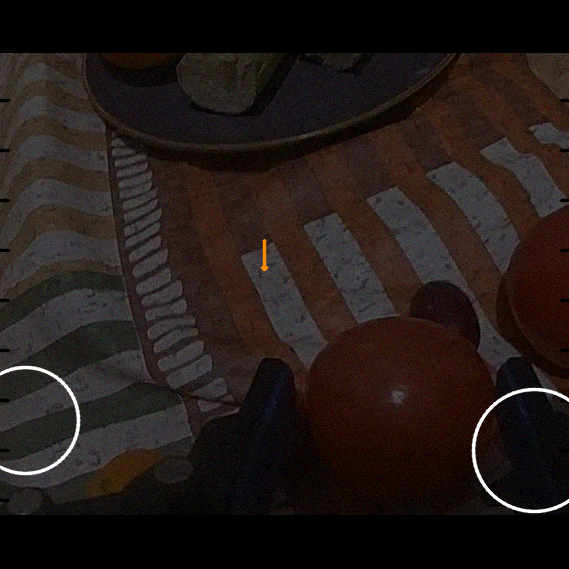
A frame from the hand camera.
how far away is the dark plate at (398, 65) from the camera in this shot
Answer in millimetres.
209 millimeters
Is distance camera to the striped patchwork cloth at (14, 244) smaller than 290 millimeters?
yes
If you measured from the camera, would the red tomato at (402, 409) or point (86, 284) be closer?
the red tomato at (402, 409)
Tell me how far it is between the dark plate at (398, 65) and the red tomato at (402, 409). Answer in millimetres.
161 millimeters
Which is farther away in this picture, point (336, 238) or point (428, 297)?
point (336, 238)
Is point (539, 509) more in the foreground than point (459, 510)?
yes
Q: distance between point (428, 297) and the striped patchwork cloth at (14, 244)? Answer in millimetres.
151 millimeters
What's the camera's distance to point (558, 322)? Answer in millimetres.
124 millimeters
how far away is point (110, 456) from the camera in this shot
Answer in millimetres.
150 millimeters
